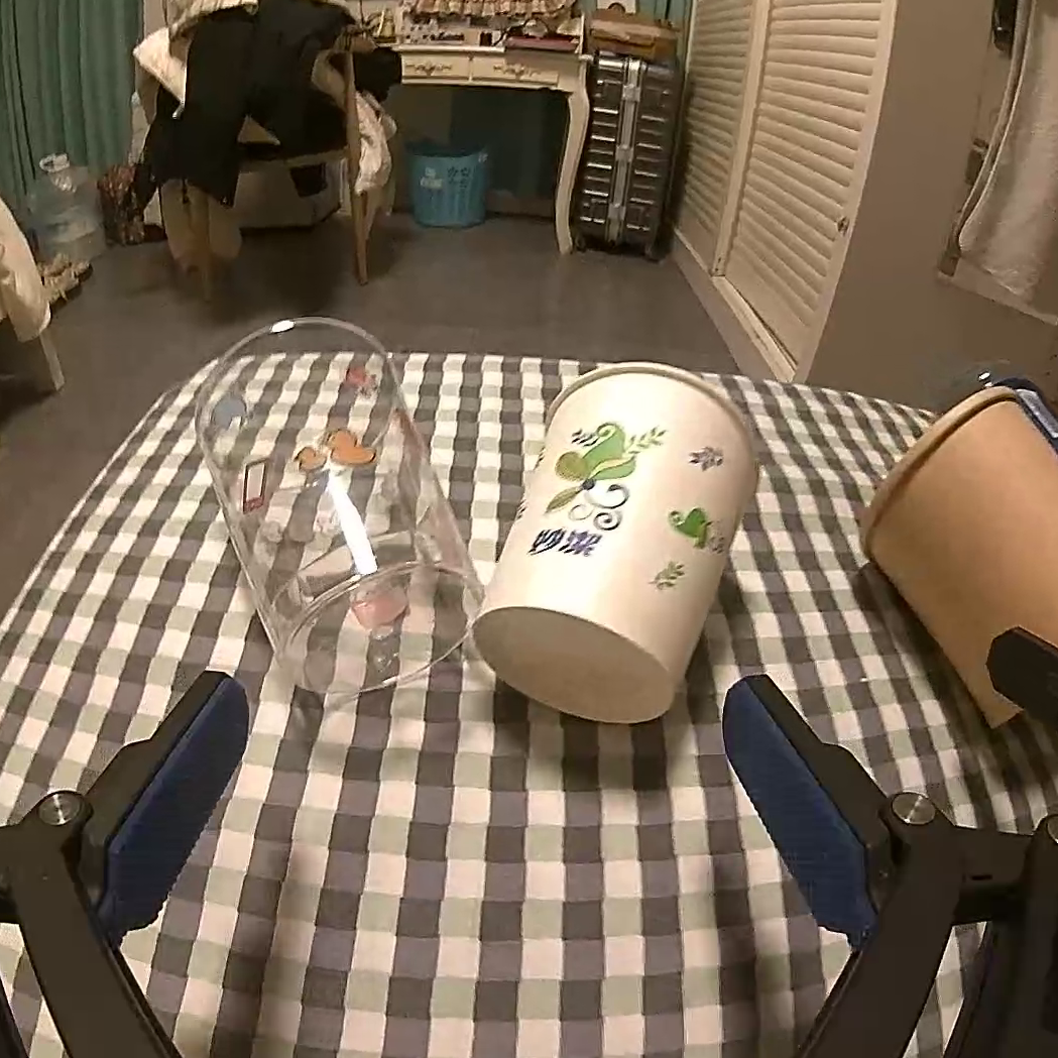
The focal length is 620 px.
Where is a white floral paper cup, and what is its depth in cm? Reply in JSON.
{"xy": [610, 566], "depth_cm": 13.4}
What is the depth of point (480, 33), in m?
1.590
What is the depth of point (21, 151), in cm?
211.1
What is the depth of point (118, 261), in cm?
188.4
